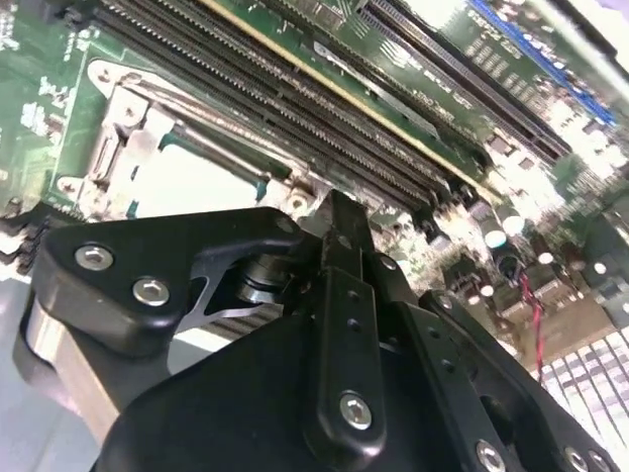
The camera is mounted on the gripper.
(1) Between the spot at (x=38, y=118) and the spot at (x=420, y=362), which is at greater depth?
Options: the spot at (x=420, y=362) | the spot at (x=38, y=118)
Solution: the spot at (x=38, y=118)
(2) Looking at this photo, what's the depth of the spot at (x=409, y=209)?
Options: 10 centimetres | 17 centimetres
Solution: 17 centimetres
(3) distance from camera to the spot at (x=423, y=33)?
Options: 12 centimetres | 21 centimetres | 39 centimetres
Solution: 12 centimetres
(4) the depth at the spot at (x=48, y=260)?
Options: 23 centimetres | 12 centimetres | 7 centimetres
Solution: 7 centimetres
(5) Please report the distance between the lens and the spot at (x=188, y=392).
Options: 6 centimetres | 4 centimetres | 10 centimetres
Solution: 6 centimetres
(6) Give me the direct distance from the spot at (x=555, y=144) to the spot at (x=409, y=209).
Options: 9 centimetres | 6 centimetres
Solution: 6 centimetres
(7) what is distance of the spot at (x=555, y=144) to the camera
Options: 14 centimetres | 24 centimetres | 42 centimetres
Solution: 14 centimetres
